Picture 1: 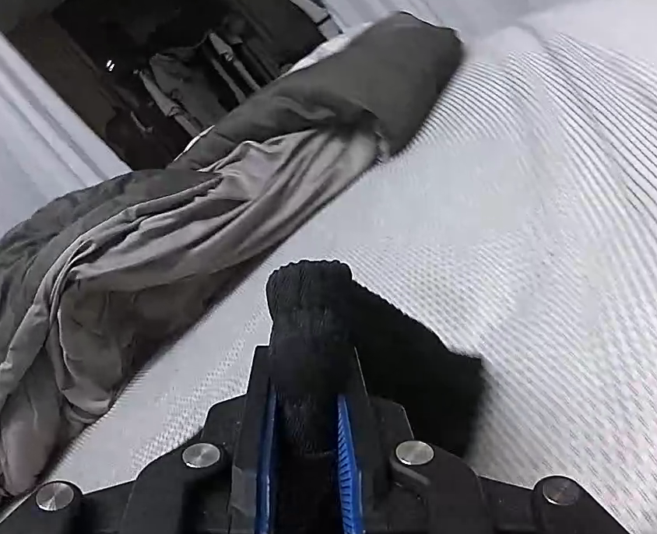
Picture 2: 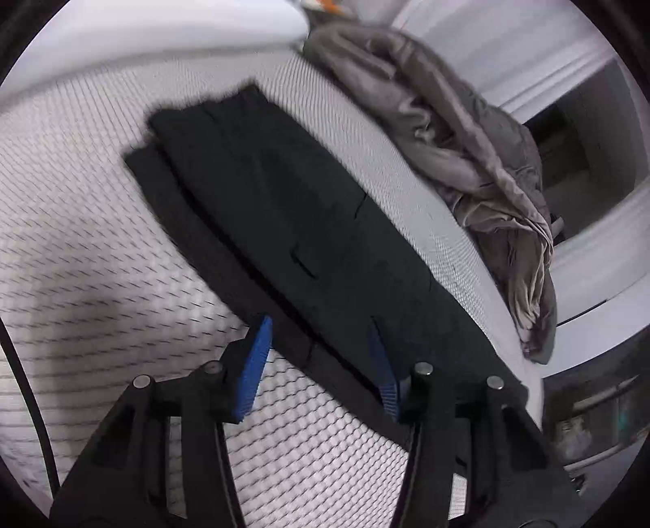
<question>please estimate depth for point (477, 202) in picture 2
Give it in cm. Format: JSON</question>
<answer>{"answer_cm": 56.5}</answer>
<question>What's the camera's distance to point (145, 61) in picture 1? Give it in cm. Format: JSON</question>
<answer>{"answer_cm": 303.3}</answer>
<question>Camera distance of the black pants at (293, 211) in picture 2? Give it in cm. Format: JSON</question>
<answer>{"answer_cm": 24.0}</answer>
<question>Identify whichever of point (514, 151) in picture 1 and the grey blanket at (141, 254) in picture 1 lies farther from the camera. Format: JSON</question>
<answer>{"answer": "grey blanket at (141, 254) in picture 1"}</answer>
